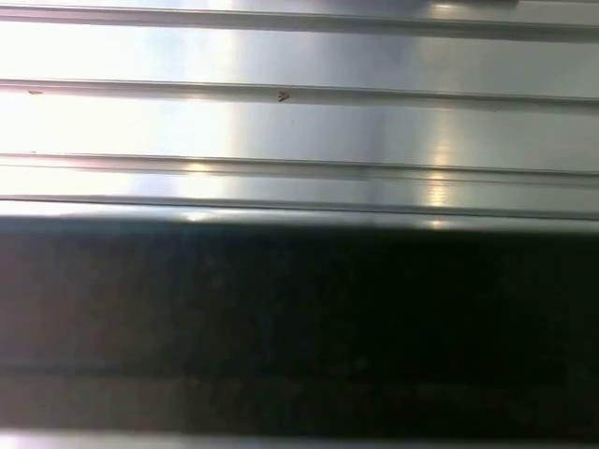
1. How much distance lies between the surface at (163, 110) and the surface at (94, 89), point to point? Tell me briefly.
Somewhere around 40 millimeters.
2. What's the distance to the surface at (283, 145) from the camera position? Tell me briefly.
201 millimeters.
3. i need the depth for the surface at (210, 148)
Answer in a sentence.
The camera is 201 millimeters from the surface at (210, 148).
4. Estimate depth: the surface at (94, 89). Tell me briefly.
Estimated at 199 millimeters.
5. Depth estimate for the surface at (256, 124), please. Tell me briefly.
Maybe 201 millimeters.
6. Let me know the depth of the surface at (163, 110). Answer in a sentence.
The surface at (163, 110) sits about 200 millimeters away.
